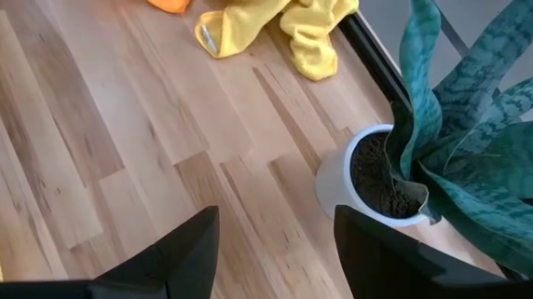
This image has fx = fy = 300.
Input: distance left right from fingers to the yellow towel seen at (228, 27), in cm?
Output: Seen from the wrist camera, the yellow towel seen at (228, 27) is offset from the fingertips by 3.9 centimeters to the left.
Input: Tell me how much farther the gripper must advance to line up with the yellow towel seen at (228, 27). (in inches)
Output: Along where the gripper points, the separation between its tips and the yellow towel seen at (228, 27) is 11.6 inches.
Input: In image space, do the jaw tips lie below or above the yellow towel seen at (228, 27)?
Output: In the image, the jaw tips are below the yellow towel seen at (228, 27).
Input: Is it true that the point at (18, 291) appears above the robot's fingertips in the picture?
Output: No.
